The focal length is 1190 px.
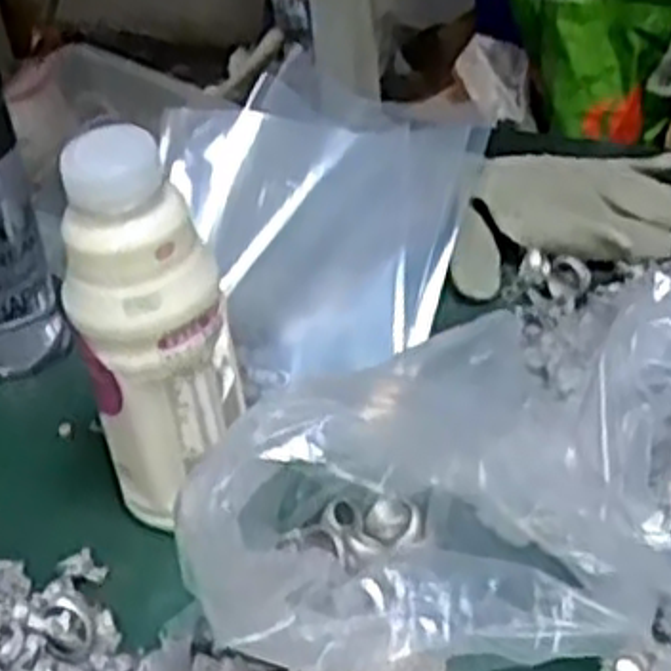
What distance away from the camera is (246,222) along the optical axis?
2.292 feet

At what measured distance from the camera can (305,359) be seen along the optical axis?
0.637 meters

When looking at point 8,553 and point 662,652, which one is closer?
point 662,652

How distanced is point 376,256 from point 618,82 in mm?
1069

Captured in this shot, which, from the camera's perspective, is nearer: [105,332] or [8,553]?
[105,332]

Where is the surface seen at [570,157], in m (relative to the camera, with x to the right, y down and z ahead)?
(0.143, -0.109, 0.726)

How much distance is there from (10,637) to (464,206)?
35.3 centimetres

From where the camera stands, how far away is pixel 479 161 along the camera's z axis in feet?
2.463

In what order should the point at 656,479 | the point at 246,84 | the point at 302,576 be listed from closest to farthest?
the point at 302,576, the point at 656,479, the point at 246,84

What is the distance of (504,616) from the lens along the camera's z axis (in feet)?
1.486

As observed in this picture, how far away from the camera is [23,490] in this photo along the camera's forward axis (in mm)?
599

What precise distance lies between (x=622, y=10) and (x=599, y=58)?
70 mm

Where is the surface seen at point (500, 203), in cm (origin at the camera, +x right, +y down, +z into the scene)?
(9.7, -7.8, 70.1)

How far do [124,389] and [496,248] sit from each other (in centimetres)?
28.0

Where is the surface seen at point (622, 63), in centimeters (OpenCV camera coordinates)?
(39.7, -37.6, 164.0)

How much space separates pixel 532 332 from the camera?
0.657 meters

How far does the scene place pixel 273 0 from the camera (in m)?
1.956

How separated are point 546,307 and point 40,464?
0.940 feet

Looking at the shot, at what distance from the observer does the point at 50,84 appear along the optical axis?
810 millimetres

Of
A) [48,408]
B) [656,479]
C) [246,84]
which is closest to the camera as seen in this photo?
[656,479]

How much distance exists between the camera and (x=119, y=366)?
50.5 cm

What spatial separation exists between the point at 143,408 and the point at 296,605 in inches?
5.20

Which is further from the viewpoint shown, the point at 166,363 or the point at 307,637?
the point at 166,363
